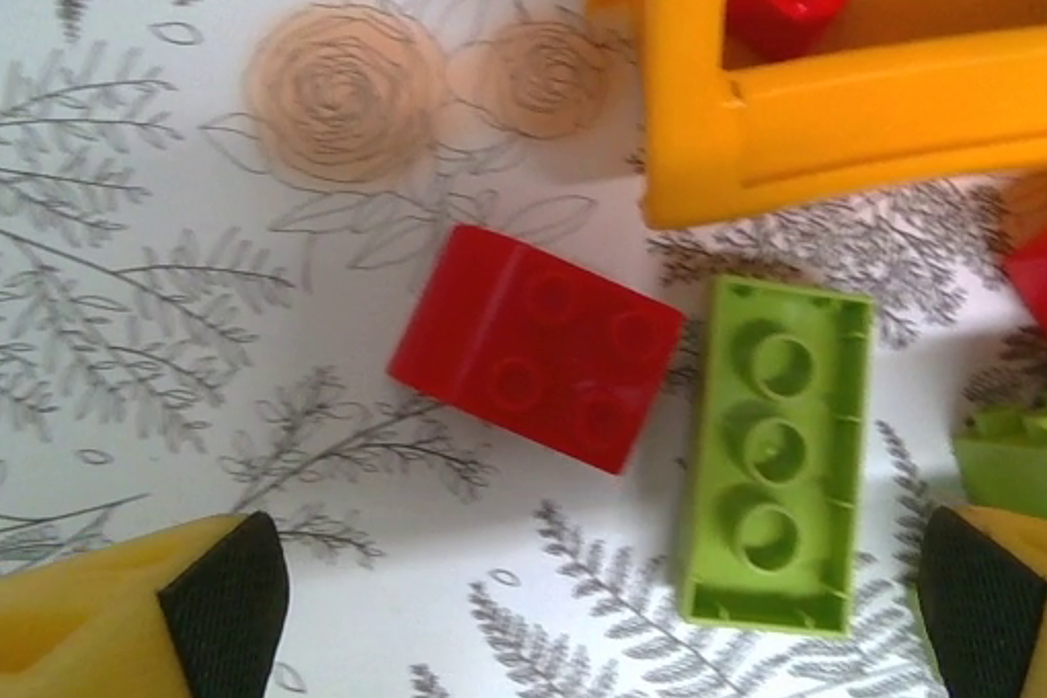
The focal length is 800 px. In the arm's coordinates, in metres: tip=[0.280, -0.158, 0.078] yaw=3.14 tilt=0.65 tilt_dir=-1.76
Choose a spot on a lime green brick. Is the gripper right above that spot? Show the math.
Lime green brick: pixel (777, 460)
Spot straight below the gripper: (554, 492)
Error right in the picture ~ 0.043 m
Error up in the picture ~ 0.005 m
Picture right, in the arm's axes = (cos(yaw), sin(yaw)) = (cos(3.14), sin(3.14)) = (-1.000, 0.002)
Picture up, in the arm's axes = (-sin(yaw), cos(yaw)) = (-0.002, -1.000)
Move = error right * picture right + error up * picture up = 0.043 * (-1.000, 0.002) + 0.005 * (-0.002, -1.000) = (-0.043, -0.005) m
Goal = tip + move = (0.280, -0.158) + (-0.043, -0.005) = (0.237, -0.163) m
Distance to move = sqrt((-0.043)**2 + (-0.005)**2) = 0.043 m
Lined up (within 0.02 m)? 0.043 >= 0.02, so no
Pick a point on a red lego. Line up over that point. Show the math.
Red lego: pixel (522, 337)
Spot straight below the gripper: (554, 492)
Error right in the picture ~ -0.007 m
Error up in the picture ~ 0.028 m
Picture right, in the arm's axes = (cos(yaw), sin(yaw)) = (cos(3.14), sin(3.14)) = (-1.000, 0.002)
Picture up, in the arm's axes = (-sin(yaw), cos(yaw)) = (-0.002, -1.000)
Move = error right * picture right + error up * picture up = -0.007 * (-1.000, 0.002) + 0.028 * (-0.002, -1.000) = (0.007, -0.028) m
Goal = tip + move = (0.280, -0.158) + (0.007, -0.028) = (0.287, -0.186) m
Distance to move = sqrt(0.007**2 + (-0.028)**2) = 0.029 m
Already lined up (within 0.02 m)? 0.029 >= 0.02, so no
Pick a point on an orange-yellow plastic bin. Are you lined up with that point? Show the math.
Orange-yellow plastic bin: pixel (1011, 37)
Spot straight below the gripper: (554, 492)
Error right in the picture ~ 0.074 m
Error up in the picture ~ 0.075 m
Picture right, in the arm's axes = (cos(yaw), sin(yaw)) = (cos(3.14), sin(3.14)) = (-1.000, 0.002)
Picture up, in the arm's axes = (-sin(yaw), cos(yaw)) = (-0.002, -1.000)
Move = error right * picture right + error up * picture up = 0.074 * (-1.000, 0.002) + 0.075 * (-0.002, -1.000) = (-0.074, -0.075) m
Goal = tip + move = (0.280, -0.158) + (-0.074, -0.075) = (0.206, -0.233) m
Distance to move = sqrt((-0.074)**2 + (-0.075)**2) = 0.105 m
Lined up (within 0.02 m)? 0.105 >= 0.02, so no
